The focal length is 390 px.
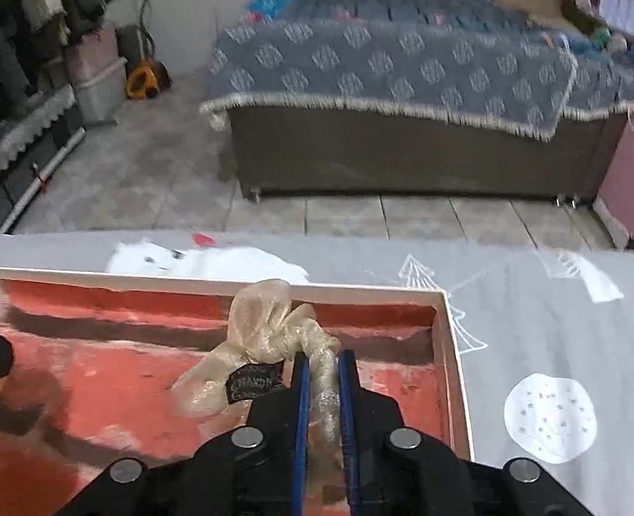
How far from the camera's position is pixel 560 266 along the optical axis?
262mm

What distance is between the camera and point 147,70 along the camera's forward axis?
8.238 ft

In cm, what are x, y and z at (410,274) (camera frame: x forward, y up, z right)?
(26.0, -1.1, 6.4)

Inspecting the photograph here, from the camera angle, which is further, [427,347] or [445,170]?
[445,170]

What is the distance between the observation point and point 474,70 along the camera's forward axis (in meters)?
1.163

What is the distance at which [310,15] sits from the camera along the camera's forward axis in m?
2.042

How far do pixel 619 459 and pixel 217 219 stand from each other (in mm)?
1525

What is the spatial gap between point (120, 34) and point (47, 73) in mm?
877

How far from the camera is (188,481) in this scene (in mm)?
60

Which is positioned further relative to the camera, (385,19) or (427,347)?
(385,19)

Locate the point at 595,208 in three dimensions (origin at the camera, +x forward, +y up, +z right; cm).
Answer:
(153.9, 25.1, 136.6)

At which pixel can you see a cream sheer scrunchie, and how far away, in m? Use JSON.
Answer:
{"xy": [269, 340], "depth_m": 0.131}

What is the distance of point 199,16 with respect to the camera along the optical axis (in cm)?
268.6

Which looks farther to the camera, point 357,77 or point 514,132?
point 514,132

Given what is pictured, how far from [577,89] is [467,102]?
0.486 meters

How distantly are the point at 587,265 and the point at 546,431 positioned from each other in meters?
0.160

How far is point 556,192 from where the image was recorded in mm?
1532

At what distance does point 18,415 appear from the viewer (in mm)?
177
